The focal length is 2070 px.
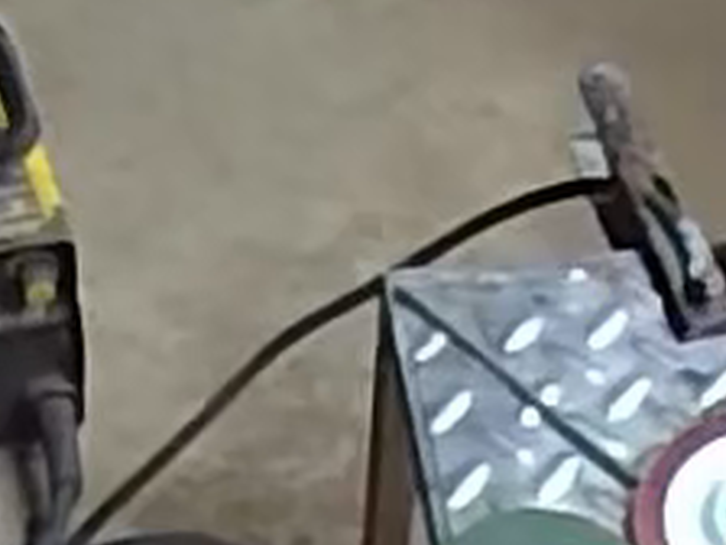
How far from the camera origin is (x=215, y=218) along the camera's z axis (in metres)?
1.325

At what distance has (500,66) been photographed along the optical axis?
4.701 ft

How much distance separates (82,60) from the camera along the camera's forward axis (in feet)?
4.682

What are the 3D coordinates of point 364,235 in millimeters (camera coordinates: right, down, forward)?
(1, -24, 1352)

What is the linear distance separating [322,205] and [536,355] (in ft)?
1.618

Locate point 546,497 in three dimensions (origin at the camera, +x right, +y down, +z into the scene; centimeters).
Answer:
(7.3, 9.0, 83.2)

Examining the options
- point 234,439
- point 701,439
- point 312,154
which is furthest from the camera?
point 312,154

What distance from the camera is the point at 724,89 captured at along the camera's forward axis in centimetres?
146.2

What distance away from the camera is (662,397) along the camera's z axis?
2.852 feet

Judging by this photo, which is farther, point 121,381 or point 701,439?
point 121,381

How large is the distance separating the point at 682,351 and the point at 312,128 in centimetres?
55.9

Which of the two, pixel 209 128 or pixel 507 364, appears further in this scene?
pixel 209 128

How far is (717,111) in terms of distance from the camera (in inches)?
57.31

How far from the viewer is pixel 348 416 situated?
49.09 inches

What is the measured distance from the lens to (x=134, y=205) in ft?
4.378

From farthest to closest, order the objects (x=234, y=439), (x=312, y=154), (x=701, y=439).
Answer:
(x=312, y=154) > (x=234, y=439) > (x=701, y=439)

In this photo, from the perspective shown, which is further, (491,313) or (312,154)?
(312,154)

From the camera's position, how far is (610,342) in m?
0.883

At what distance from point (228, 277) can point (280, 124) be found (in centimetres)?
16.7

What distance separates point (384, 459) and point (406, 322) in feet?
0.530

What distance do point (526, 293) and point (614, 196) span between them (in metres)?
0.075

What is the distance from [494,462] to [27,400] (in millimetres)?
414

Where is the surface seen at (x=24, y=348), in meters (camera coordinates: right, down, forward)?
(-0.189, 0.043, 1.145)
